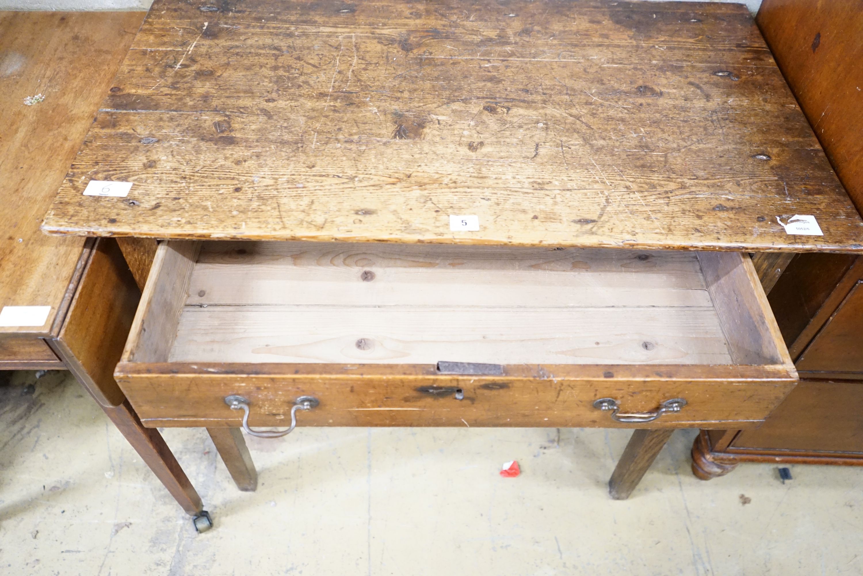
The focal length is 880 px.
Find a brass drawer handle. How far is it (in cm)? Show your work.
Location: (268, 433)
Opposite edges: (231, 409), (319, 402)
Apparent span = √((319 - 231)² + (409 - 402)²) = 88 px
Real span ≈ 9.5 cm
Distance = focal length · real span / apparent span = 880 · 9.5 / 88 = 95.0 cm
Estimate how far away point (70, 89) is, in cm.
116.6
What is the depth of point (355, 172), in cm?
97.4
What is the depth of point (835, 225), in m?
0.95
